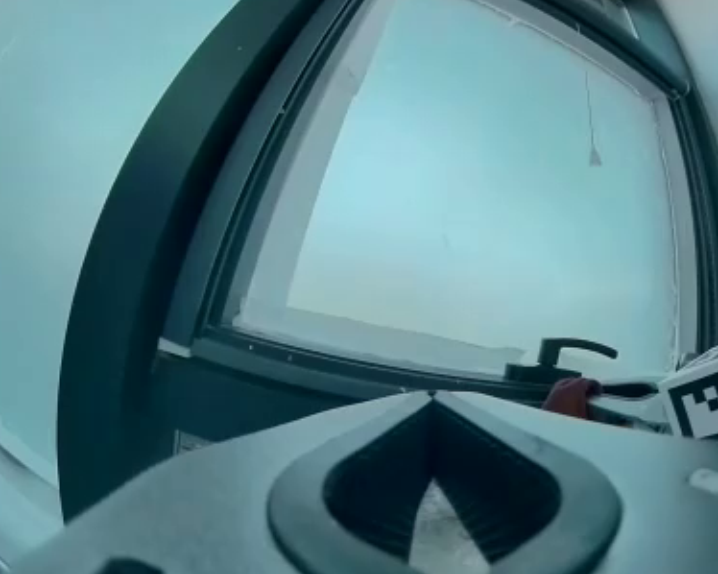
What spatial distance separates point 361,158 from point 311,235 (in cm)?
12.4

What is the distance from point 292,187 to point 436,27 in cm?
41.8

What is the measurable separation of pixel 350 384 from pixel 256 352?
93 millimetres

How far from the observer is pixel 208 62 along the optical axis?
248mm

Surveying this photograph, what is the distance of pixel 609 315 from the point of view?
1.198 feet

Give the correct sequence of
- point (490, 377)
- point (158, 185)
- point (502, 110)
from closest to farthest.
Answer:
point (158, 185) < point (490, 377) < point (502, 110)

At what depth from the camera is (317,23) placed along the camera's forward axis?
0.966 feet

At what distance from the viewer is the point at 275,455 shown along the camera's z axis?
0.07 m

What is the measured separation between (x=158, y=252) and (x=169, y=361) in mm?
99

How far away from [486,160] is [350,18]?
0.995ft

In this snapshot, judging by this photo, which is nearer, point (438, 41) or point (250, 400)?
point (250, 400)

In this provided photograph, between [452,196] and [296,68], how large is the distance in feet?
0.84

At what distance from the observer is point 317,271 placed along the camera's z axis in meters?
0.35

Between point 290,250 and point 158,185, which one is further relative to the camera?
point 290,250

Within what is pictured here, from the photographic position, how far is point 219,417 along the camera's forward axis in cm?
25.7

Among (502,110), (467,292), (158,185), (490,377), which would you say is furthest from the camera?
(502,110)

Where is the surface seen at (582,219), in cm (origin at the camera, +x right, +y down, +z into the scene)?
(36.6, -10.7, 37.9)

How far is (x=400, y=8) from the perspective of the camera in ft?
1.33

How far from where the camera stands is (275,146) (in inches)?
11.91

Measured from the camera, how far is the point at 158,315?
0.24 m

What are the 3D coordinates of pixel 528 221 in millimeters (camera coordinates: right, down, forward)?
(249, -95, 372)

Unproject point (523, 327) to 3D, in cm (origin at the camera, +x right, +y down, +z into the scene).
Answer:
(22.0, 6.0, 35.4)

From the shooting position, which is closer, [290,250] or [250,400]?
[250,400]
